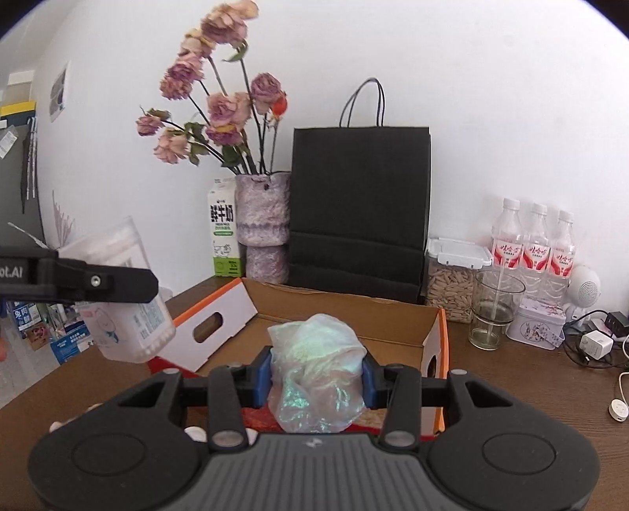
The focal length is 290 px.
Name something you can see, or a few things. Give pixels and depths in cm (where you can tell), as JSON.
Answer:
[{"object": "seed jar", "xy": [452, 283], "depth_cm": 45.9}, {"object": "milk carton", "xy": [223, 236], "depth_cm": 65.3}, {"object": "small tin", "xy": [537, 324], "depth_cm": 38.3}, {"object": "open red cardboard box", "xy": [354, 315], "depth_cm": 40.3}, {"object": "brown wooden table", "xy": [511, 377], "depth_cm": 33.3}, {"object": "glass", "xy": [496, 311]}]

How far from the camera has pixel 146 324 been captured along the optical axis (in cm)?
14.4

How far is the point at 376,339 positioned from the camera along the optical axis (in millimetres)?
410

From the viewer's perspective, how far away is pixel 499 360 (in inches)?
14.71

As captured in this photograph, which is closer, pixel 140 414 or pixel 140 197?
pixel 140 414

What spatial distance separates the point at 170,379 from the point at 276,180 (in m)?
0.516

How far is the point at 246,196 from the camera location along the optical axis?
0.557m

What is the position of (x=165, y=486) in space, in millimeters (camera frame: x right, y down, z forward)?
(-27, 36, 38)

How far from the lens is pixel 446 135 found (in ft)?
1.534

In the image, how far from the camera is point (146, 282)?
0.429ft

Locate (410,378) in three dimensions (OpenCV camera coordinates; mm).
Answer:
(31, 31, 88)

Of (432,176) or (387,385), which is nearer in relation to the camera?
(387,385)

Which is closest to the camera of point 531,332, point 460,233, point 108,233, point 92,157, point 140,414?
point 140,414

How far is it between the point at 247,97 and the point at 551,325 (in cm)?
64.4

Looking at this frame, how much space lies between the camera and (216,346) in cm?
40.3

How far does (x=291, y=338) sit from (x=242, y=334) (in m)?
0.344

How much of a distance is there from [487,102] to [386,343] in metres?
0.486

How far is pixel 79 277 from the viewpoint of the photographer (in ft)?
0.315
